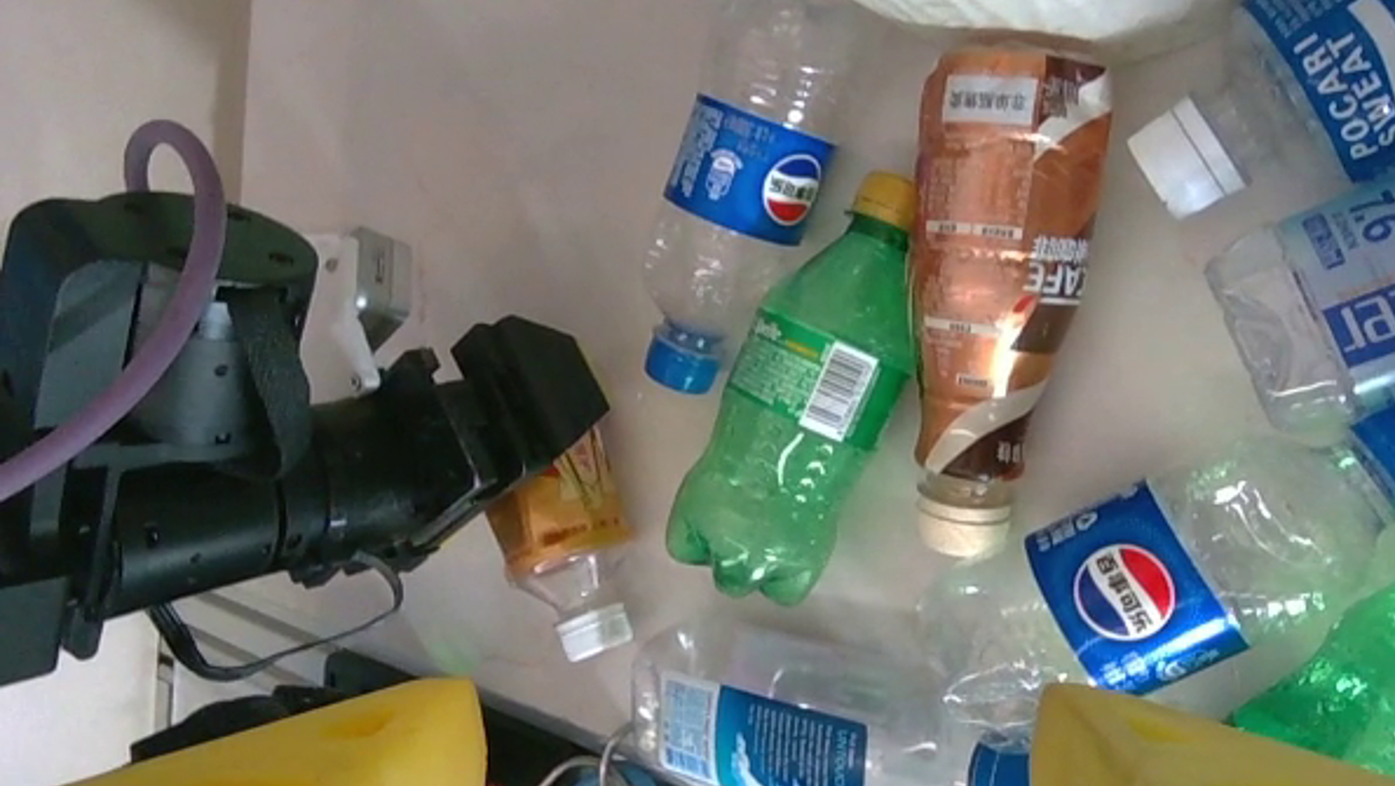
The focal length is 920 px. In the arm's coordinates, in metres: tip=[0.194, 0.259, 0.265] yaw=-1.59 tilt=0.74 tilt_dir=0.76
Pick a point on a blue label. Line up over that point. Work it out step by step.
Blue label: at (798, 740)
Going straight down, the gripper lands at: (1131, 536)
Offset right in the image: about -0.109 m
Offset up in the image: about -0.077 m
Image right, in the arm's axes = (cos(yaw), sin(yaw)) = (cos(-1.59), sin(-1.59)) = (-0.019, -1.000)
Image up, in the arm's axes = (-sin(yaw), cos(yaw)) = (1.000, -0.019)
Move = offset right * image right + offset up * image up = -0.109 * (-0.019, -1.000) + (-0.077) * (1.000, -0.019) = (-0.075, 0.110) m
Target = tip + move = (0.194, 0.259) + (-0.075, 0.110) = (0.119, 0.369) m
Distance to move = sqrt((-0.075)^2 + 0.110^2) = 0.133 m
Lined up before moving (within 0.02 m)? 0.133 >= 0.02, so no
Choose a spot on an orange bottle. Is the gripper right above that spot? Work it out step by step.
Orange bottle: at (559, 517)
Going straight down, the gripper lands at: (1131, 536)
Offset right in the image: about -0.231 m
Offset up in the image: about -0.008 m, after correcting for the viewing angle (in raw pixels, the point is above the landing spot)
Image right, in the arm's axes = (cos(yaw), sin(yaw)) = (cos(-1.59), sin(-1.59)) = (-0.019, -1.000)
Image up, in the arm's axes = (-sin(yaw), cos(yaw)) = (1.000, -0.019)
Move = offset right * image right + offset up * image up = -0.231 * (-0.019, -1.000) + (-0.008) * (1.000, -0.019) = (-0.004, 0.231) m
Target = tip + move = (0.194, 0.259) + (-0.004, 0.231) = (0.190, 0.490) m
Distance to move = sqrt((-0.004)^2 + 0.231^2) = 0.231 m
Lined up (within 0.02 m)? 0.231 >= 0.02, so no
